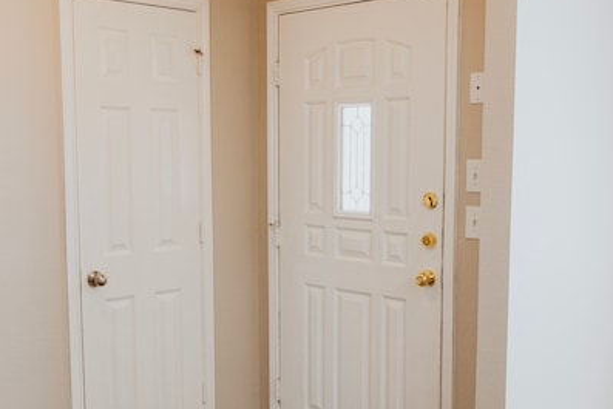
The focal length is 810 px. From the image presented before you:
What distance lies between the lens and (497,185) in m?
2.83

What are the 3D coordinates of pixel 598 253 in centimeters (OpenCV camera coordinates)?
(118, 20, 331)

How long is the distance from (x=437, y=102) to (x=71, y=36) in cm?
145

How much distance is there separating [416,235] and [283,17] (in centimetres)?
122

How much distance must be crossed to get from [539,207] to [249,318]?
1583 millimetres

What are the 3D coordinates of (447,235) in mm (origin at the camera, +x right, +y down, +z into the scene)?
(553, 122, 3207)

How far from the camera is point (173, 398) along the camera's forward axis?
11.8ft

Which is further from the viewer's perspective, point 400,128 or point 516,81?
point 400,128

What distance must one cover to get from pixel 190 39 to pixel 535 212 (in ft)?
5.47

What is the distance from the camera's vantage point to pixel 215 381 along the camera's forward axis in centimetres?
378

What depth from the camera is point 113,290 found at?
11.0 ft

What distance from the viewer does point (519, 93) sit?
2.80 meters

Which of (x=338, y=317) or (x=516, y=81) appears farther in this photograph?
(x=338, y=317)

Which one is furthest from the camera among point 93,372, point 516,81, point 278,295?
point 278,295

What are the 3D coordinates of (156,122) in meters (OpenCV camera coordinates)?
(-0.64, -0.35, 3.50)

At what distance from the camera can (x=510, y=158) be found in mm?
2799

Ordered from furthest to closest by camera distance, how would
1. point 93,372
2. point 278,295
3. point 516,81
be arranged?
point 278,295
point 93,372
point 516,81

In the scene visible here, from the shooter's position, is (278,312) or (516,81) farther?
(278,312)

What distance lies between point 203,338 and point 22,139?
1.24m

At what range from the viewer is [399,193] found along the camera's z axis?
11.1 ft

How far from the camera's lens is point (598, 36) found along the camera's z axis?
3.21m

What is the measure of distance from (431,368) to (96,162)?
5.22ft

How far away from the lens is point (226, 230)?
3.81 metres
